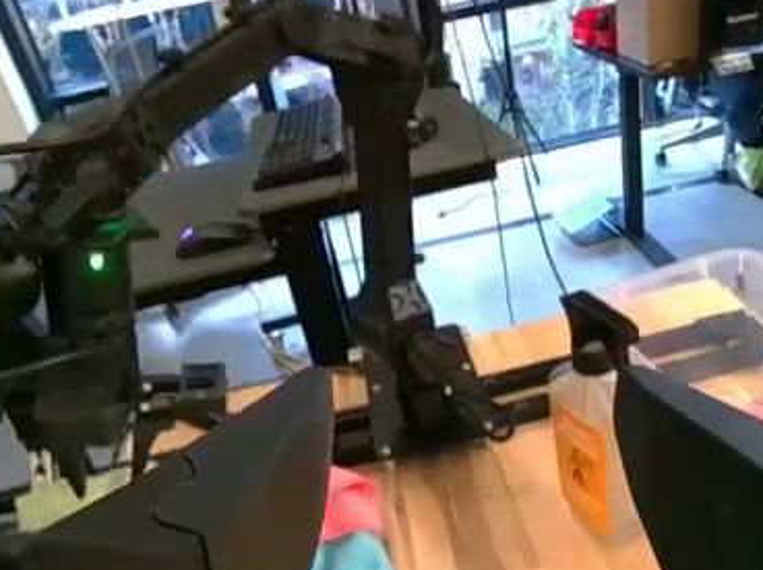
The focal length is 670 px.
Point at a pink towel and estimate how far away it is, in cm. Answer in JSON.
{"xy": [354, 494], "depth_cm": 60.4}
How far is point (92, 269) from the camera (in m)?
0.447
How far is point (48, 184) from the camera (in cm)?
42.3
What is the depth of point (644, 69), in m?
2.233
